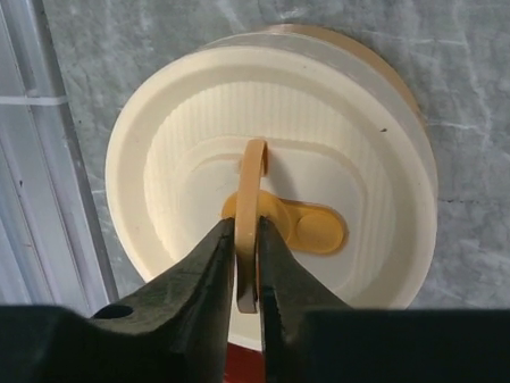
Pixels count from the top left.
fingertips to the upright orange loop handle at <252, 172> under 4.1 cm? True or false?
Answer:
True.
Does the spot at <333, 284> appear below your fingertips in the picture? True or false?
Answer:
True.
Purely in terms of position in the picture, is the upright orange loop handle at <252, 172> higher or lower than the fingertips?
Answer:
Higher.
